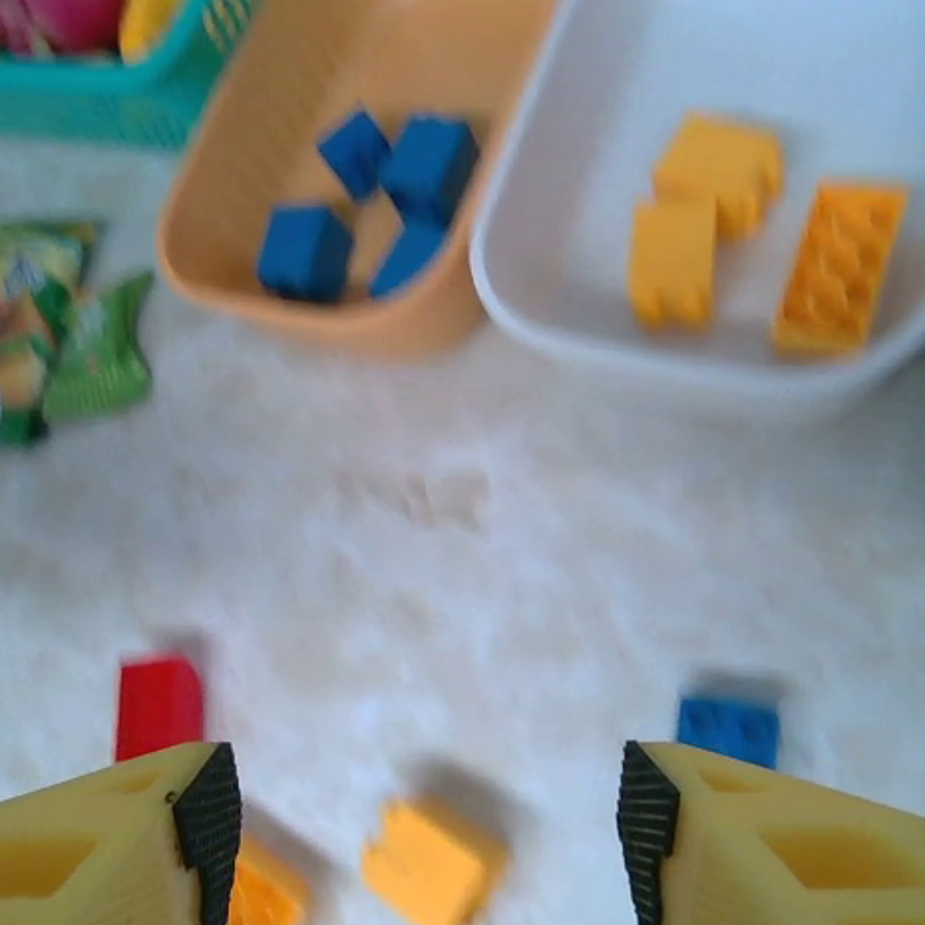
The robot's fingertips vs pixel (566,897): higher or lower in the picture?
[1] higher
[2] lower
1

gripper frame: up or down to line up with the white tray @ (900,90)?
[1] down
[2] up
2

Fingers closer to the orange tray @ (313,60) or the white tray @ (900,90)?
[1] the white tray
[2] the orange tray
1

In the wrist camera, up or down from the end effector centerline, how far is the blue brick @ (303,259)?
0.8 cm up.

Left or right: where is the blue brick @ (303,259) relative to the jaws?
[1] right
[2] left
2

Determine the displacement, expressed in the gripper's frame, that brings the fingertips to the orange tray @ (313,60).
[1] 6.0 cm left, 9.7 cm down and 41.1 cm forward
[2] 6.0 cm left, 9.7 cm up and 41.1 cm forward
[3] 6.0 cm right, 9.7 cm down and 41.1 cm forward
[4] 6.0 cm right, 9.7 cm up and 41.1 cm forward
2

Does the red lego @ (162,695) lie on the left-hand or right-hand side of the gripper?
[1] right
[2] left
2

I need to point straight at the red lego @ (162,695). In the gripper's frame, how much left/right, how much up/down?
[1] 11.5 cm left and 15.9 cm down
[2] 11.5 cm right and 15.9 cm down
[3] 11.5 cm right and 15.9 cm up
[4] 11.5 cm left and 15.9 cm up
1

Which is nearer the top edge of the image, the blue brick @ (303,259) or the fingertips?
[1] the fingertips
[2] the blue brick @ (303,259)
2

